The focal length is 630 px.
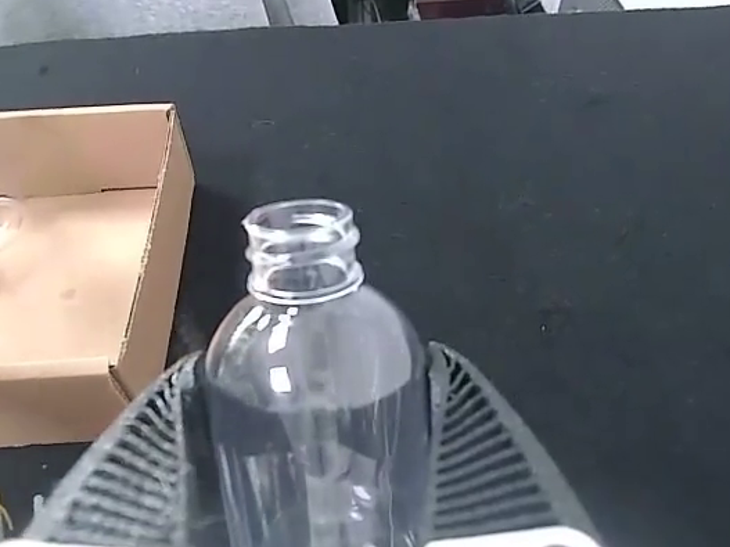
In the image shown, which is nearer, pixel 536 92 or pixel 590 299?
pixel 590 299

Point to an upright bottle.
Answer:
[312,403]

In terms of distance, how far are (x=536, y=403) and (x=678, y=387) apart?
0.05m

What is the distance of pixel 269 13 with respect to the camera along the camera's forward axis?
0.47m

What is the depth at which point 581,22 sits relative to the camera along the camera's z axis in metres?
0.38

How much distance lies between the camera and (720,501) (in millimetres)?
220

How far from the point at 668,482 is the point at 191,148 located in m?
0.27

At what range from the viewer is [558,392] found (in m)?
0.25

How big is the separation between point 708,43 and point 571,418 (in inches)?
9.85

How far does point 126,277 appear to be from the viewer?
29.1cm

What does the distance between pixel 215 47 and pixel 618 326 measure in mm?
292

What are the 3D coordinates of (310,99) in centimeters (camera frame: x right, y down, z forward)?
(-3.1, -10.0, 35.8)

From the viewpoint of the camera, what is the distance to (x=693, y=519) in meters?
0.22

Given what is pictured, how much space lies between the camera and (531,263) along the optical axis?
0.28 meters

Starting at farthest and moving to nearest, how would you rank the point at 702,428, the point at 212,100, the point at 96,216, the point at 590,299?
the point at 212,100 → the point at 96,216 → the point at 590,299 → the point at 702,428

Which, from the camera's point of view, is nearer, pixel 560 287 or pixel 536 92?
pixel 560 287

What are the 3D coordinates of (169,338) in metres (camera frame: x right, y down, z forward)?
(-0.084, 0.028, 0.270)

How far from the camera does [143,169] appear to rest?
0.32m
